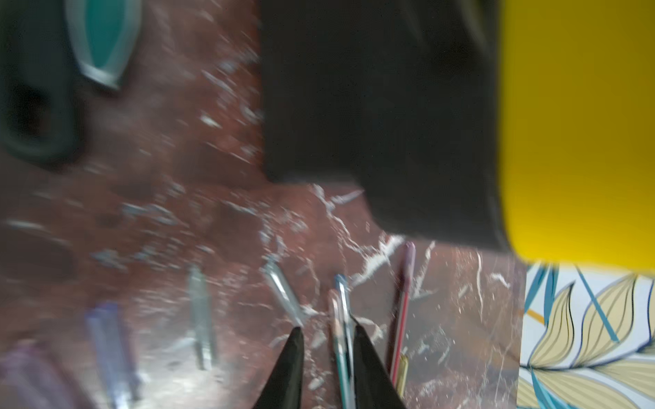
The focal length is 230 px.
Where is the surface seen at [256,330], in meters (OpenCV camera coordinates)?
(-0.045, 0.076, 0.149)

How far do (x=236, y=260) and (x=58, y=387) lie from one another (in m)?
0.08

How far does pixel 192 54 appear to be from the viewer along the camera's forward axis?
12.3 cm

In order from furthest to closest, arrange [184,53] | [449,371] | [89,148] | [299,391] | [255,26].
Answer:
[449,371], [255,26], [184,53], [89,148], [299,391]

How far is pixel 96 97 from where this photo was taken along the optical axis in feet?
0.33

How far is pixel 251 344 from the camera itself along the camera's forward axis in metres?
0.15

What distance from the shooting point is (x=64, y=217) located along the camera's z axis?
9.7 centimetres

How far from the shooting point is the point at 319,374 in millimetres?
182

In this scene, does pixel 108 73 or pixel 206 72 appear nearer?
pixel 108 73

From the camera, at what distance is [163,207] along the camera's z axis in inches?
4.62

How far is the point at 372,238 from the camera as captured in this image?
0.704 feet

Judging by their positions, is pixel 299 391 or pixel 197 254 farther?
pixel 197 254

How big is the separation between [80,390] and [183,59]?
151 millimetres

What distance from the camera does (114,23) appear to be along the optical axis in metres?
0.10

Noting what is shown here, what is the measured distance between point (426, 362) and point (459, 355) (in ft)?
0.31

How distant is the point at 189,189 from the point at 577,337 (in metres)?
0.80

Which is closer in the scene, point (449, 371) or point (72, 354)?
point (72, 354)

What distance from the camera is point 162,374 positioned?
11.9cm

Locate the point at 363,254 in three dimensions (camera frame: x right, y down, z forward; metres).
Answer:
(0.032, 0.042, 0.208)

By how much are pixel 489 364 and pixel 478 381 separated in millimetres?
51

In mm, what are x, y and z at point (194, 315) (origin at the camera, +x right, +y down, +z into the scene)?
(-73, 57, 127)

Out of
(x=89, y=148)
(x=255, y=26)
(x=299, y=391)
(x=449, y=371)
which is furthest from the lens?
(x=449, y=371)

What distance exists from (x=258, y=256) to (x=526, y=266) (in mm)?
667
